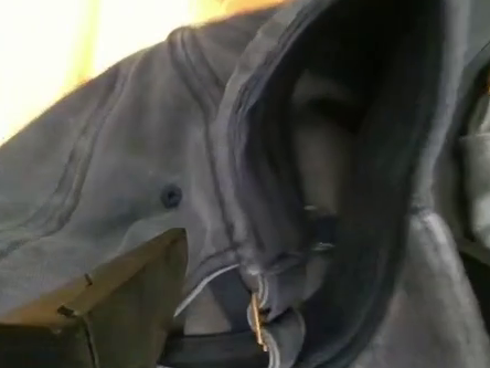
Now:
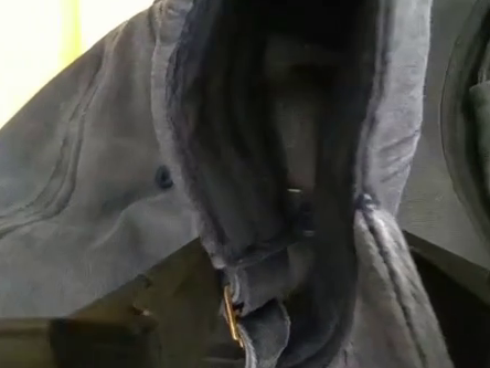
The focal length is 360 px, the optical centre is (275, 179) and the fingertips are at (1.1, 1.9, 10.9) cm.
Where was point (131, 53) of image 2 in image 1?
[148, 76]
